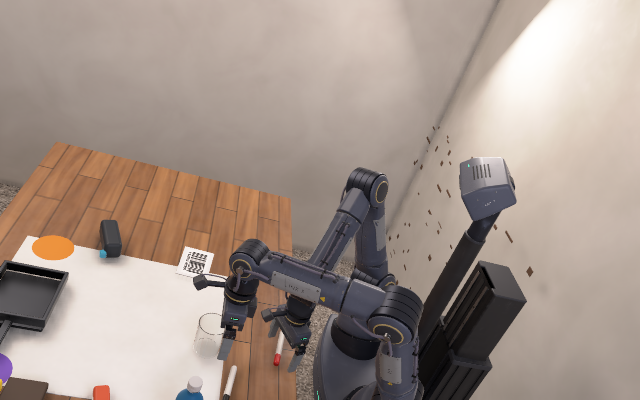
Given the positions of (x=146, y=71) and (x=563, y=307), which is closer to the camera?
(x=563, y=307)

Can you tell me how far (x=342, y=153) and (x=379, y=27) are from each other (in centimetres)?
67.8

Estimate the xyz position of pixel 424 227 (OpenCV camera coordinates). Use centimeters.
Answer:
(52.0, 13.7, 273.6)

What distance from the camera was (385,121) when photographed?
282.9 cm

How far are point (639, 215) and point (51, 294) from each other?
1.55 meters

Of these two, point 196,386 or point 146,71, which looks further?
point 146,71

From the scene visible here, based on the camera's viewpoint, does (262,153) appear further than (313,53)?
Yes

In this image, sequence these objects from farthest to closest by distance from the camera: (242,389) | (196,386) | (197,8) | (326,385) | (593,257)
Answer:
(197,8) → (593,257) → (326,385) → (242,389) → (196,386)

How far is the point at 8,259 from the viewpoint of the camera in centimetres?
148.8

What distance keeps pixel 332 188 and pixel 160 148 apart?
0.94 m

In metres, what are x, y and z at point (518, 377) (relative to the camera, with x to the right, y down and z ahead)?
(0.638, 0.570, 1.766)

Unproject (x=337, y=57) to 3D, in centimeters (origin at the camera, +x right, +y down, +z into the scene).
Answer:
(8.4, -68.2, 263.1)

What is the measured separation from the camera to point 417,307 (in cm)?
104.1

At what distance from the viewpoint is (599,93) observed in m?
1.72

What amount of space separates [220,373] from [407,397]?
19.18 inches

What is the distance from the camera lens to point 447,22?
2.57 meters

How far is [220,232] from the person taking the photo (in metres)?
1.88

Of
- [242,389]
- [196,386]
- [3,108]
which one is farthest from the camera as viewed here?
[3,108]

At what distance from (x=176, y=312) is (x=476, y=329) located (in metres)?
0.80

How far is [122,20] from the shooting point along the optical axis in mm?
2479

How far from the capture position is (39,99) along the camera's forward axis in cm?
265.5

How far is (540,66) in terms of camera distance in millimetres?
2073

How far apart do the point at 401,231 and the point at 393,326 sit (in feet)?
6.65
